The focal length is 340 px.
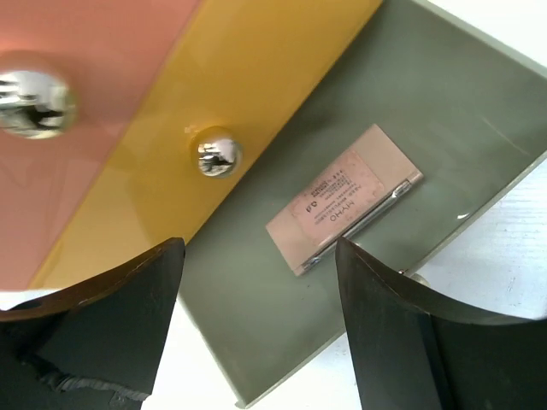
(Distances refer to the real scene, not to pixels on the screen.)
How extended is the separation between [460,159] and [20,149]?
196 mm

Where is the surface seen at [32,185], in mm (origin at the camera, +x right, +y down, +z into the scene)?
(-88, -9, 121)

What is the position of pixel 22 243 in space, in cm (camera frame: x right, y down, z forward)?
(-10.5, 1.4, 13.8)

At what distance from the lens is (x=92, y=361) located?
0.076 meters

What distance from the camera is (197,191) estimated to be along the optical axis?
0.177 meters

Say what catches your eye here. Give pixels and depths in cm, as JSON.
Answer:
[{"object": "pink palette", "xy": [344, 199], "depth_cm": 21.7}]

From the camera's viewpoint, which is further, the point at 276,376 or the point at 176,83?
the point at 276,376

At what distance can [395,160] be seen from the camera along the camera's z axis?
0.657ft

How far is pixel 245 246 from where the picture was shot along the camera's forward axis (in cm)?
25.4

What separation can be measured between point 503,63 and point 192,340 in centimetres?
32.9

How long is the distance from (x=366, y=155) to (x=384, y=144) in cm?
1.3

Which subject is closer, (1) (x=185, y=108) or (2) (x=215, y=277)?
(1) (x=185, y=108)

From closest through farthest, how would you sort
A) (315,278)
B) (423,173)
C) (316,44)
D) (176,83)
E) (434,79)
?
(176,83), (316,44), (434,79), (423,173), (315,278)

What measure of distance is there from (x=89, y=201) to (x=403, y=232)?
174 mm

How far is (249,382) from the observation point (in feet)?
0.650

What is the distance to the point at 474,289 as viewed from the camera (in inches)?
8.33

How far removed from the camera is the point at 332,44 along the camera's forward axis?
0.155 m

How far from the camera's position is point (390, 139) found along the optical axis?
0.662 feet
